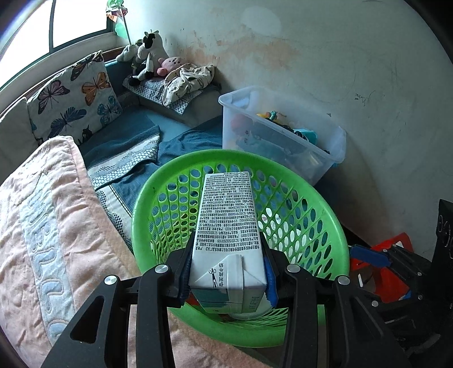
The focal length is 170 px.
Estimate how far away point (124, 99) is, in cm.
90.2
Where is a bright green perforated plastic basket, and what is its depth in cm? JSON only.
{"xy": [297, 222], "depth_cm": 28.4}
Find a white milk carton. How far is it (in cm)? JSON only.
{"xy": [227, 281], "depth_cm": 7.9}
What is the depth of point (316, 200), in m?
0.25
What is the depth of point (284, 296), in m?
0.06
